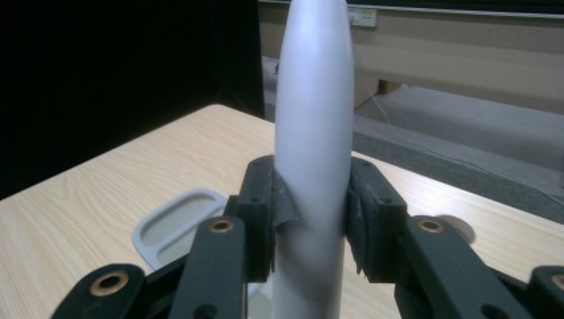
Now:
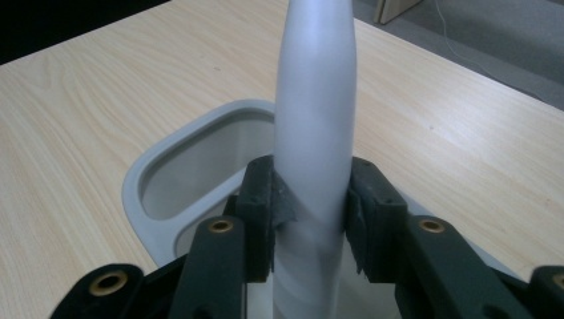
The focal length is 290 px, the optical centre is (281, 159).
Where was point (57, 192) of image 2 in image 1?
[74, 269]
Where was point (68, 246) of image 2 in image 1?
hidden
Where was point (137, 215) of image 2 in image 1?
[140, 246]
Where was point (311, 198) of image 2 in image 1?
moved
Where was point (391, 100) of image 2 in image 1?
hidden
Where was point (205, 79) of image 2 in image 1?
[182, 181]
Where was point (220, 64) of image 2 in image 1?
[192, 170]
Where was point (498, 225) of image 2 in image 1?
hidden
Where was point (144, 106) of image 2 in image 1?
[137, 204]
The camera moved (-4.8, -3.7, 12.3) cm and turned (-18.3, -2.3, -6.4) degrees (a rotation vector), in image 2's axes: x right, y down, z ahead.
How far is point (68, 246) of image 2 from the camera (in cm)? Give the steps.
Same point in image 1: hidden, so can't triangulate
Depth by eye ≈ 20.8 cm
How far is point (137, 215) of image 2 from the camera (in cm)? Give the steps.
Same point in image 1: (140, 246)
Lens distortion: small
Without the rotation = (140, 246) rotated by (18.3, 2.3, 6.4) degrees = (155, 136)
Shift in y = 136 − 215 = -79 px
Pixels from centre = 136 − 159 = -23 px
Depth = (focal length × move down − pixels from centre × move ahead) ÷ shift = (290 × (-3.7) − (-23) × 12.3) ÷ (-79) = (-1073 − (-282.9)) ÷ (-79) = -790.1 ÷ (-79) = 10.0 cm
